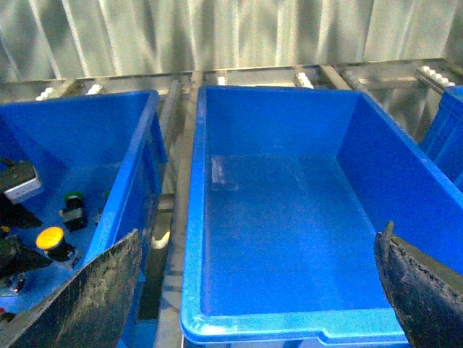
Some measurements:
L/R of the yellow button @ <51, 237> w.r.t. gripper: left
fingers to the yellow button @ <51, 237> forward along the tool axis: 23.8 cm
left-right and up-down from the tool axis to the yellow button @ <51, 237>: 27.0 cm to the left, then 21.2 cm down
